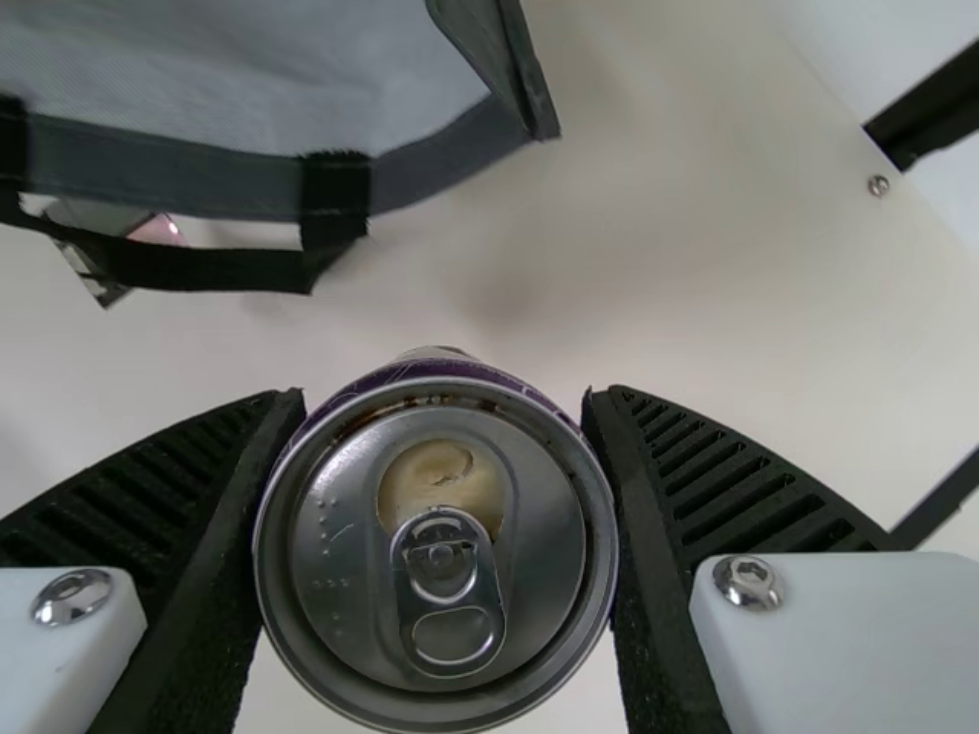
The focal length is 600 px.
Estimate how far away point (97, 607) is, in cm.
6.2
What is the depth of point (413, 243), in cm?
35.2
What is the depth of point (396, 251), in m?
0.351
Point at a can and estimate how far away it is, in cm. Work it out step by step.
Location: (436, 546)
Endpoints: (274, 468), (600, 631)
Size in pixels = sqrt((600 - 274)^2 + (631 - 468)^2) = 364 px
True size: about 5.5 cm
Depth = focal length * true size / size in pixels = 600 * 5.5 / 364 = 9.1 cm
